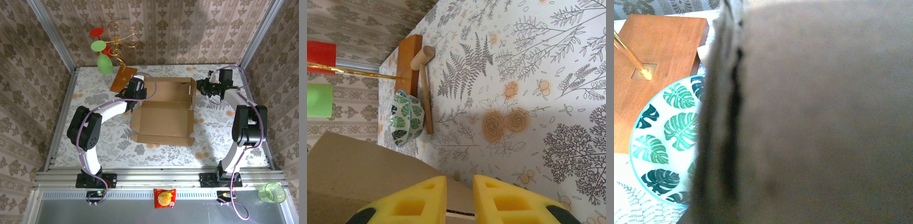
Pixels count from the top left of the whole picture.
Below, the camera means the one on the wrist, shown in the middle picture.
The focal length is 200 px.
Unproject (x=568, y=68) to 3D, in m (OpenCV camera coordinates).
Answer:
(0.109, -0.042, 0.190)

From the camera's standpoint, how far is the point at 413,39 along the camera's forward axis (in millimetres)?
470

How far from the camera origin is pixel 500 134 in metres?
0.259

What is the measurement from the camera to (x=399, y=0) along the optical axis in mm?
435

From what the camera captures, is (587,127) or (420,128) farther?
(420,128)

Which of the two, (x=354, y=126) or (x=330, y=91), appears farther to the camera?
(x=354, y=126)

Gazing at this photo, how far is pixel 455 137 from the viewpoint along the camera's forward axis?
344 mm

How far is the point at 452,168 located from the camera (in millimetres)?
348

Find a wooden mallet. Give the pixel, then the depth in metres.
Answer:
(424, 84), 0.422 metres

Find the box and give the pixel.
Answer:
(359,175)

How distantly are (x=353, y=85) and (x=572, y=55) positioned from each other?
0.836 m

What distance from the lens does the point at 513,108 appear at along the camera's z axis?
0.244 m

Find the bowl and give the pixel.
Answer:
[406, 118]

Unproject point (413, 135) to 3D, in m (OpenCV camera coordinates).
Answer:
(-0.086, 0.046, 0.394)

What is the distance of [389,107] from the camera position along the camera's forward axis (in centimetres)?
66.1

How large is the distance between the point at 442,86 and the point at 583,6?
25.7cm

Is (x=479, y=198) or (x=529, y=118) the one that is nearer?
(x=479, y=198)

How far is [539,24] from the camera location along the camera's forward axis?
0.217 m

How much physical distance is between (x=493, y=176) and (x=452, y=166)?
0.329 ft

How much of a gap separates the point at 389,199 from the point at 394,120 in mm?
417
